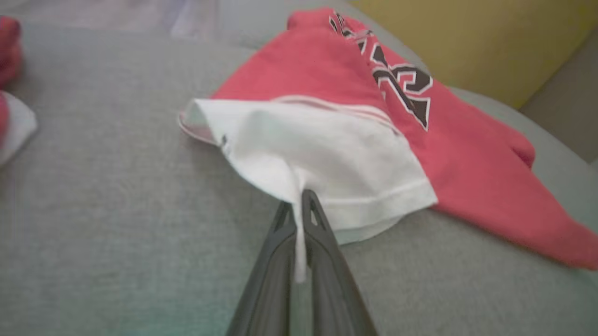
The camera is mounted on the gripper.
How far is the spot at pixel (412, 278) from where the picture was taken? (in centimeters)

12.3 centimeters

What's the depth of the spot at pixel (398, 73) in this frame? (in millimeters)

254 millimeters

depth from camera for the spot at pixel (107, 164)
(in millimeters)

118 millimeters

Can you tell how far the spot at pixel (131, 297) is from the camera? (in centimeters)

8.6 centimeters

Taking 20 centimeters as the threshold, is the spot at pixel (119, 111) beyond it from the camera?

no

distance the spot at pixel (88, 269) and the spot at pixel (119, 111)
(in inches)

4.1 inches

